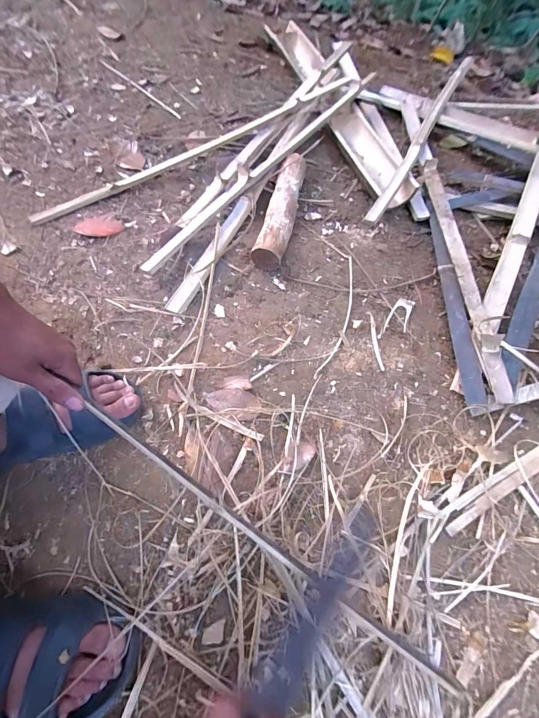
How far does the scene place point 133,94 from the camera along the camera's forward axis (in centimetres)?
95.4

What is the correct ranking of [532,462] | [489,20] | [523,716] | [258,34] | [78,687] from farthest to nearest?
1. [489,20]
2. [258,34]
3. [532,462]
4. [523,716]
5. [78,687]

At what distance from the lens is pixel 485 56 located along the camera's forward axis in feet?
3.93

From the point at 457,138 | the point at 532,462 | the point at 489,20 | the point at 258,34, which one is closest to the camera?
the point at 532,462

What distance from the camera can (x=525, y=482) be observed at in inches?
20.03

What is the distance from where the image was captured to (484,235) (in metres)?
0.76

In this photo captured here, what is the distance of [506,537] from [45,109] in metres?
1.38

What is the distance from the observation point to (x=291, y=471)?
49.8cm

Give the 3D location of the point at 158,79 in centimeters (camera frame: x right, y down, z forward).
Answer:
(-34.7, -87.0, 102.1)

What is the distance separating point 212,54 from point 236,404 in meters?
1.26

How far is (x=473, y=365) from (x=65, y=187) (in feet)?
3.02

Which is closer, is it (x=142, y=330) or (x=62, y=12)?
(x=142, y=330)

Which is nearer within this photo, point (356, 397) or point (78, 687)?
point (78, 687)

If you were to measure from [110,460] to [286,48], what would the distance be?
134.3 centimetres

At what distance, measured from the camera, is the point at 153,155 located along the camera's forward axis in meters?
0.83

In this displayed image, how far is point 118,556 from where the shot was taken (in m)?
0.44

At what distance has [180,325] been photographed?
1.985ft

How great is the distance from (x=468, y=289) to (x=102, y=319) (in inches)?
27.18

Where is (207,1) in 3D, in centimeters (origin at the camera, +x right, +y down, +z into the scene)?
(-27.4, -158.0, 144.7)

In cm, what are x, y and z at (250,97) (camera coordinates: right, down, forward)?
(-5.7, -79.7, 99.7)

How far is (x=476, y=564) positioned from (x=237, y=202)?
2.539ft

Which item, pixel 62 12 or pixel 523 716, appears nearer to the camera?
pixel 523 716

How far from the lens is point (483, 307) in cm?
62.4
